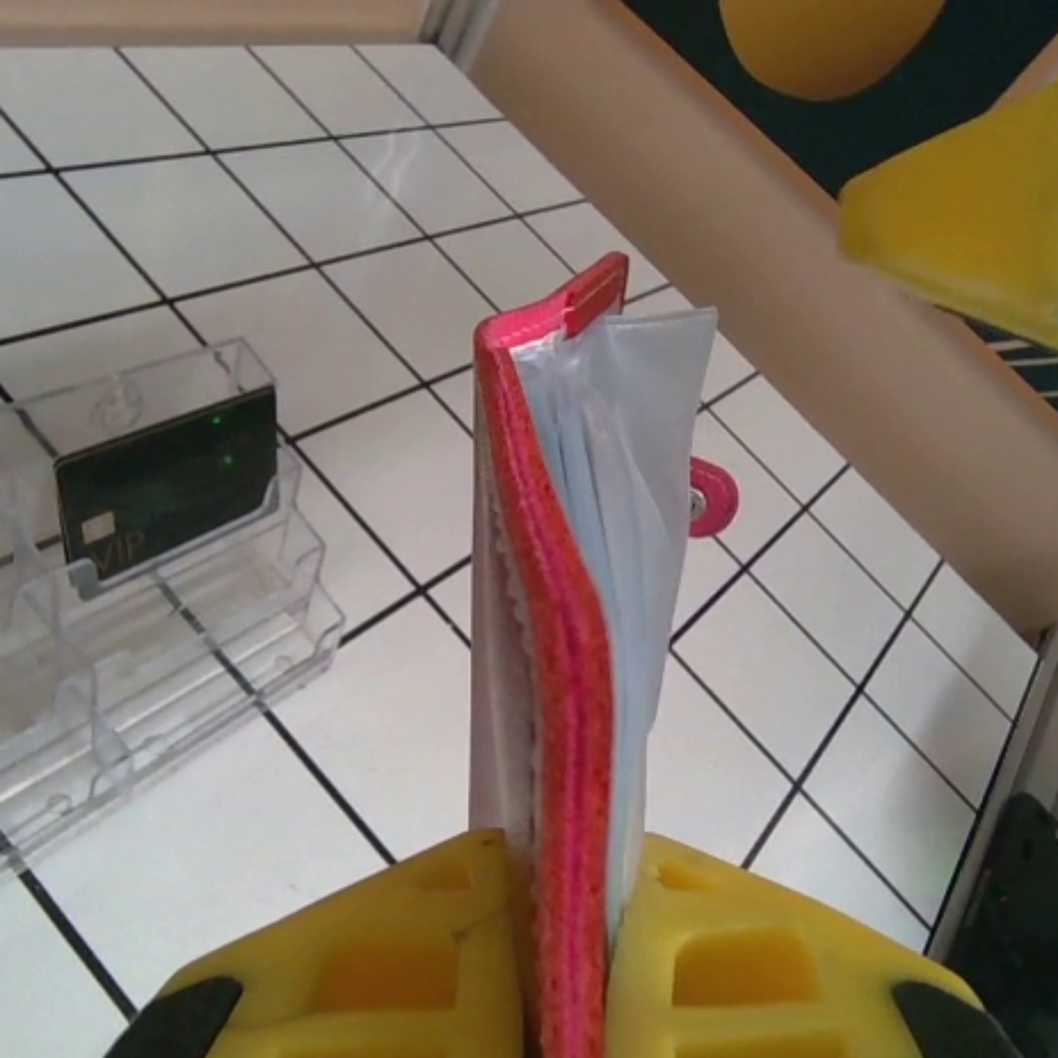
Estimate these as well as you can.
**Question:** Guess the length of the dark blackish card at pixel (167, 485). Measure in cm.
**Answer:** Around 8.0 cm, longest side.

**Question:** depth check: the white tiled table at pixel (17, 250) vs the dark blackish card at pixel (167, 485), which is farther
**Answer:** The white tiled table is the more distant one.

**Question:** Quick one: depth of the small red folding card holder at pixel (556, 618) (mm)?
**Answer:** Approximately 62 mm.

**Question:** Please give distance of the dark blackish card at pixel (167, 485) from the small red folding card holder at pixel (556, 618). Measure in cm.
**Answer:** Estimated: 27.7 cm.

